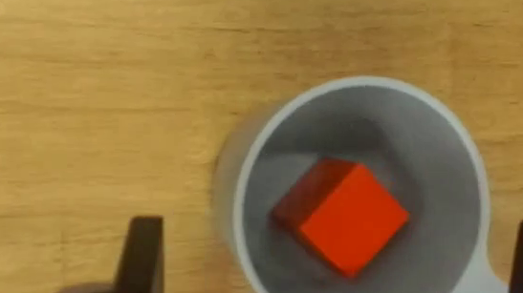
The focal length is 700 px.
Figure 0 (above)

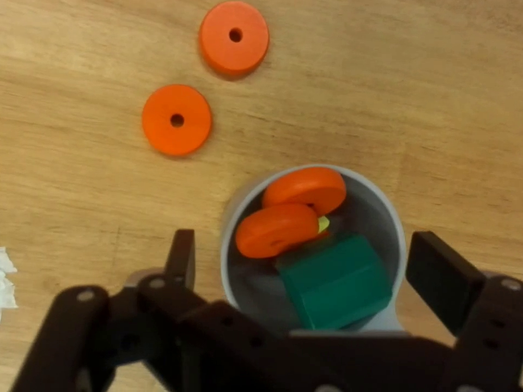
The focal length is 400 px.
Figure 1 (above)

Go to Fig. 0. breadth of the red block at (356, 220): 4 centimeters.
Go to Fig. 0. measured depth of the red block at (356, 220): 25 centimeters.
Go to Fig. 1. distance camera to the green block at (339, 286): 18 centimeters.
